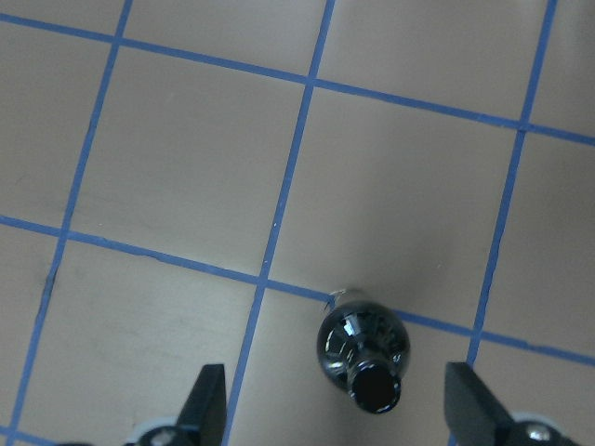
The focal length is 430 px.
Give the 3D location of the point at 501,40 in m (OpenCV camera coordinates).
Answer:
(0.229, -0.208, 0.491)

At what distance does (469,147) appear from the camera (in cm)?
48.4

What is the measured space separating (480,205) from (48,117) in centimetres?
51.7

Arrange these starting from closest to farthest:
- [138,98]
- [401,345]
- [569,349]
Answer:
1. [401,345]
2. [569,349]
3. [138,98]

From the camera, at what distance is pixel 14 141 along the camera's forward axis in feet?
1.699

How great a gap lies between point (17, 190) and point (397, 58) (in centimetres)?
47.7

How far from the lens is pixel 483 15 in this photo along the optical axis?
0.495 m

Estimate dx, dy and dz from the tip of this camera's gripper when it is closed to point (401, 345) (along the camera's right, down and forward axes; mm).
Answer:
(63, 34, 163)

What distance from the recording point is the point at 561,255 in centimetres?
47.0

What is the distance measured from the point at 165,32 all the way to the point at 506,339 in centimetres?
52.8

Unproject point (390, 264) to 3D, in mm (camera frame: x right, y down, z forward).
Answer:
(99, 47, 480)

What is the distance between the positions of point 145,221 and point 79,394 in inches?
8.32

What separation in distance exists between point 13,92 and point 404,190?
486mm

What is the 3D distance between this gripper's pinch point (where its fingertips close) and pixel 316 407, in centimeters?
34.6

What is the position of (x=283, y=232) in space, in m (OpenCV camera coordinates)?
(-0.021, 0.012, 0.490)

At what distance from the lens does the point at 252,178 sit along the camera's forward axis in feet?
1.630

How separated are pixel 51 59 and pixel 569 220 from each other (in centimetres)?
63.4

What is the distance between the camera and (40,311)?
500mm

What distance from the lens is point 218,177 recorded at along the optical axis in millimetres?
499

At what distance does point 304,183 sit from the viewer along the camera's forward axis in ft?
1.617

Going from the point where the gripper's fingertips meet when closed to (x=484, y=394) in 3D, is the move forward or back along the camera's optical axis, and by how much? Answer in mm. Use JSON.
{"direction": "back", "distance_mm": 35}

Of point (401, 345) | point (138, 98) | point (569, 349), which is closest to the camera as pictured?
point (401, 345)

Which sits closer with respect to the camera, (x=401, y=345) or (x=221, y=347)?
(x=401, y=345)

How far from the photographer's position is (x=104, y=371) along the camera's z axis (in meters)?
0.491

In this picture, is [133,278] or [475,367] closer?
[475,367]

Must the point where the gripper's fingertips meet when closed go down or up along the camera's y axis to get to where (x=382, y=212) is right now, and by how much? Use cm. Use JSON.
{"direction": "up", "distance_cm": 7.0}
